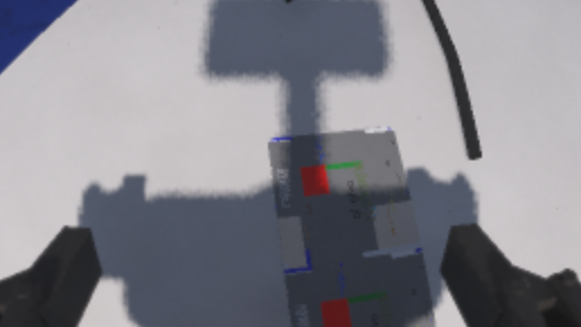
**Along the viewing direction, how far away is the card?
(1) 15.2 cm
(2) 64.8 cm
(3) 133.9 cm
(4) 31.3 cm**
1

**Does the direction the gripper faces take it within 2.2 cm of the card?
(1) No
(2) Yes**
1

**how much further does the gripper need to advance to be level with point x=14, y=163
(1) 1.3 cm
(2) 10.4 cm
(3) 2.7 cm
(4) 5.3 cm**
4

